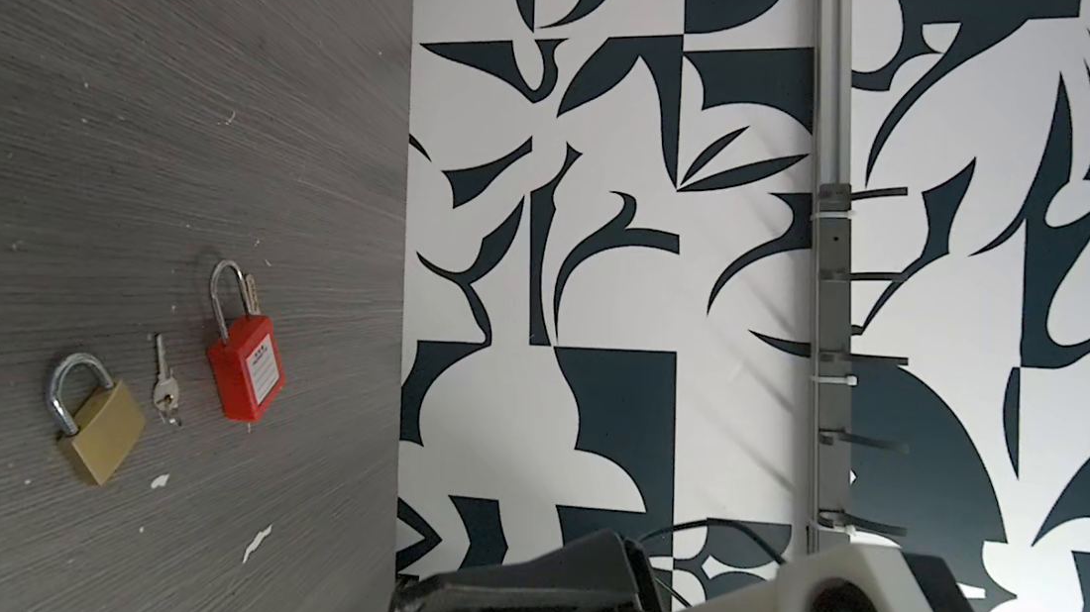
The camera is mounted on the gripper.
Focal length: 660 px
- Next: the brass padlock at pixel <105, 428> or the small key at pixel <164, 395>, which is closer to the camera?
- The brass padlock, it seems.
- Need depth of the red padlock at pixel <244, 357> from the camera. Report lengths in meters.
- Somewhere near 0.374 meters.
